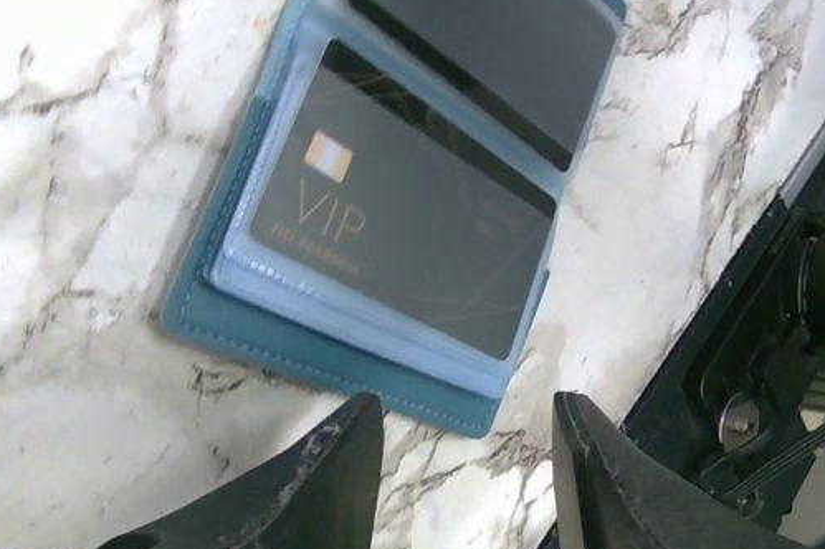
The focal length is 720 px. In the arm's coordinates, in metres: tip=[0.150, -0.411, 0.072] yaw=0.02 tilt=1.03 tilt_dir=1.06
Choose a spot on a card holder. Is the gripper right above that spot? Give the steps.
Card holder: pixel (359, 280)
Going straight down, the gripper lands at: (351, 383)
Error right in the picture ≈ 0.000 m
Error up in the picture ≈ 0.026 m
Picture right, in the arm's axes = (cos(yaw), sin(yaw)) = (cos(0.02), sin(0.02)) = (1.000, 0.020)
Picture up, in the arm's axes = (-sin(yaw), cos(yaw)) = (-0.020, 1.000)
Move = error right × picture right + error up × picture up = 0.000 × (1.000, 0.020) + 0.026 × (-0.020, 1.000) = (-0.001, 0.026) m
New position = tip + move = (0.150, -0.411) + (-0.001, 0.026) = (0.149, -0.385) m
Distance to move = √((-0.001)² + 0.026²) = 0.026 m
Lined up (within 0.02 m)? 0.026 ≥ 0.02, so no
